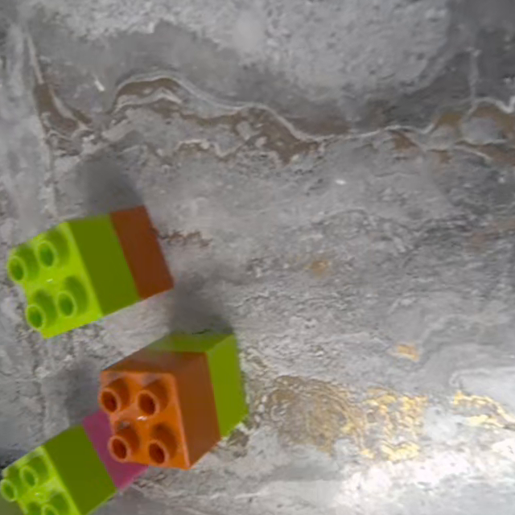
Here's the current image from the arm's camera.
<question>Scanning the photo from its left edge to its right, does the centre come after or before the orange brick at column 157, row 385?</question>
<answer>After.</answer>
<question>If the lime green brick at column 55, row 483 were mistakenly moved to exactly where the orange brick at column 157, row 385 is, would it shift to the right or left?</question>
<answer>Right.</answer>
